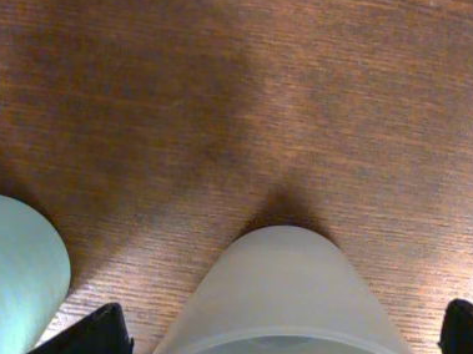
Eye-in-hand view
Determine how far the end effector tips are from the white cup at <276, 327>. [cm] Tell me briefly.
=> About 2.0 cm from the white cup at <276, 327>.
